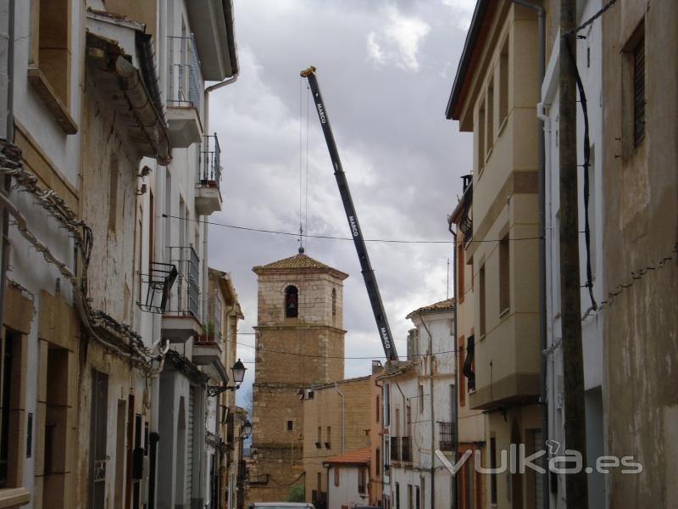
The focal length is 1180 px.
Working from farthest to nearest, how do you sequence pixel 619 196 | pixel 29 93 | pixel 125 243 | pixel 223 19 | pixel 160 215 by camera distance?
pixel 223 19, pixel 160 215, pixel 125 243, pixel 619 196, pixel 29 93

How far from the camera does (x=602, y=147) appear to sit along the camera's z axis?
11.6 metres

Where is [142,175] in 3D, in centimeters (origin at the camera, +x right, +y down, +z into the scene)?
(-232, -94, 1400)

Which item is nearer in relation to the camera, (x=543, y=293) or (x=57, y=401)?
(x=57, y=401)

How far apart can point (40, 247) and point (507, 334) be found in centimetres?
1029

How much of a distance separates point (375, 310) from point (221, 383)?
43.5 feet

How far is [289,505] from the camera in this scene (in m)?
24.1

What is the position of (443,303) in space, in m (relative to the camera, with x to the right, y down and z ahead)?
(3.71, 1.73, 41.94)

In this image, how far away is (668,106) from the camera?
8625 millimetres

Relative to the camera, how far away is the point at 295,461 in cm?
7938

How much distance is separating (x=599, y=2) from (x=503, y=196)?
19.7ft

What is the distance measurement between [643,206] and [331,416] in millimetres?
63267

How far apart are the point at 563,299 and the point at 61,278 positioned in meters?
3.98

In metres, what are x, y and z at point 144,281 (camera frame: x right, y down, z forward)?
(-2.52, 0.35, 15.30)

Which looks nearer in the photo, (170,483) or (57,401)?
(57,401)

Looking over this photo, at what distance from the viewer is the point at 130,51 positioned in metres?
11.7

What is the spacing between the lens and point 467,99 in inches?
911

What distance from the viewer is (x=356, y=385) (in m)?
71.1

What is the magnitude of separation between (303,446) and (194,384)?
53819mm

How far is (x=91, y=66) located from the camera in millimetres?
10672

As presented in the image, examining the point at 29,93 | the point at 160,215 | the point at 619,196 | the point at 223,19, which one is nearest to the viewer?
the point at 29,93

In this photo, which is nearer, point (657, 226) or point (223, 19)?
point (657, 226)

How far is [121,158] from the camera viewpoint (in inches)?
503
